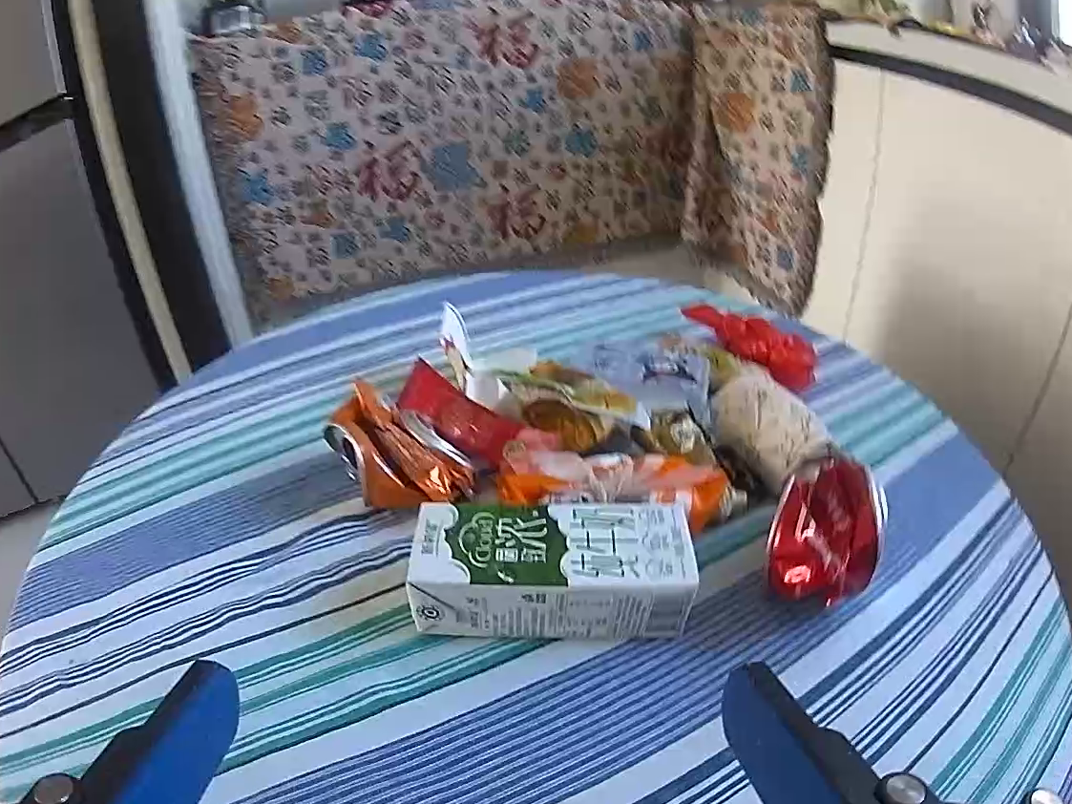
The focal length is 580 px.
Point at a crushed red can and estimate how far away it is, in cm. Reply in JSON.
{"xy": [824, 533], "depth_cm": 22.1}
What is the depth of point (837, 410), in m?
0.360
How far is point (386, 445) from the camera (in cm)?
29.1
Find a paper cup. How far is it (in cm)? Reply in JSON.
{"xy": [767, 423], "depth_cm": 29.0}
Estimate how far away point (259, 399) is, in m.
0.430
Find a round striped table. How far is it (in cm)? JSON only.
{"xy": [490, 786], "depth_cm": 20.8}
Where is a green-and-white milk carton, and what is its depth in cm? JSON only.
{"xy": [552, 557], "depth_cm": 22.8}
